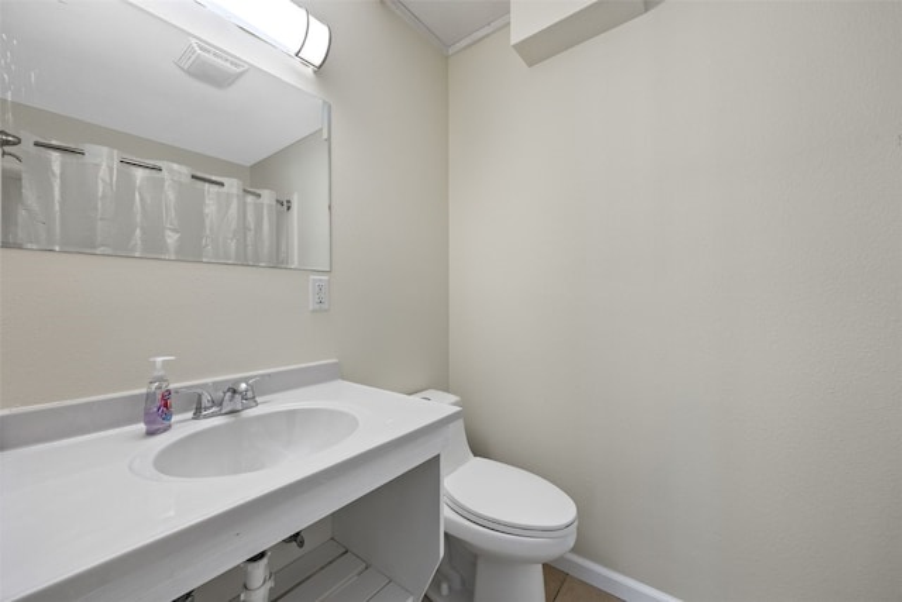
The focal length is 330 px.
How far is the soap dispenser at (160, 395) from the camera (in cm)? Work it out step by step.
Opposite edges: (159, 356), (156, 434)
Actual span ≈ 17.0 cm
Apparent span = √((159 - 156)² + (434 - 356)²) = 78 px
Distance = focal length × actual span / apparent span = 330 × 17.0 / 78 = 71.9 cm
